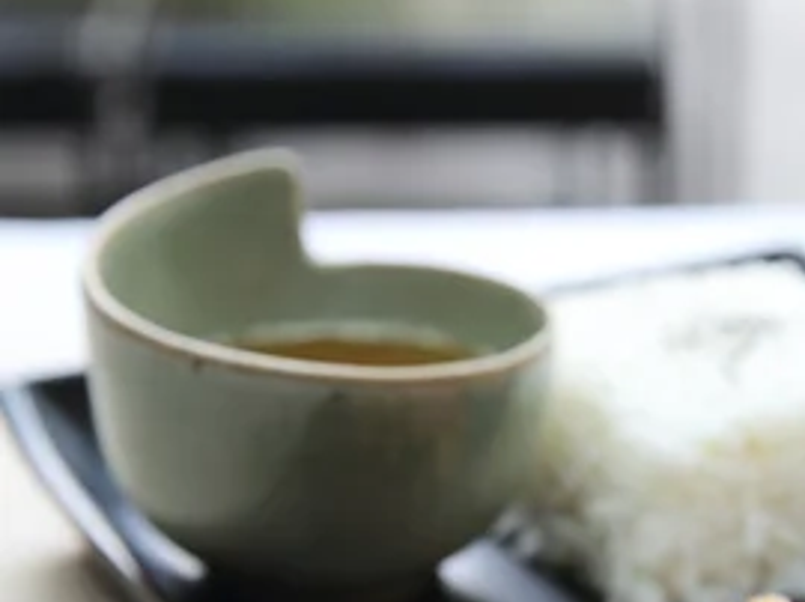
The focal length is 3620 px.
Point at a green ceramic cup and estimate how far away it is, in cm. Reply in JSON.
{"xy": [287, 421], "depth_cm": 65.6}
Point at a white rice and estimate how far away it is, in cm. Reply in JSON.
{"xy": [752, 451], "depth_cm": 73.4}
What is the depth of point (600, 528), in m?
0.715
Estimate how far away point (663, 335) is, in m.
0.779
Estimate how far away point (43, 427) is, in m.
0.759
